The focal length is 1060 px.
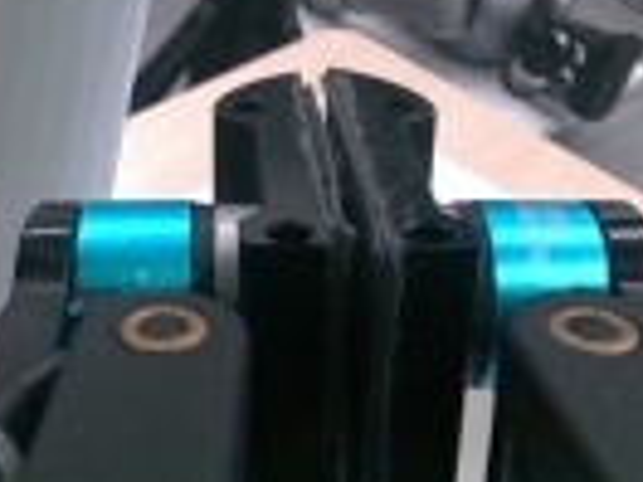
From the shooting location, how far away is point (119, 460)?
6.2 cm

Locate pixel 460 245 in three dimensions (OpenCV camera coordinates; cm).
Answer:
(1.1, 0.0, 8.5)

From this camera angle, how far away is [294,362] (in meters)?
0.088

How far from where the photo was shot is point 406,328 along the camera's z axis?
0.085m

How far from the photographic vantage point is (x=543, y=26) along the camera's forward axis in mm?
2078

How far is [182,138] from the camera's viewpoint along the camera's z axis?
1.786 ft

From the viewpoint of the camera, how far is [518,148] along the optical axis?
0.631 m

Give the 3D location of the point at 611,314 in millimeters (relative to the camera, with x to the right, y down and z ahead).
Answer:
(21, 5, 80)

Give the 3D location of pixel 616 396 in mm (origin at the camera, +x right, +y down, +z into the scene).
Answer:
(19, 10, 70)

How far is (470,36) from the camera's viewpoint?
2.066 meters

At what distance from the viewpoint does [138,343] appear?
0.073 m

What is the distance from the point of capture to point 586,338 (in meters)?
0.077
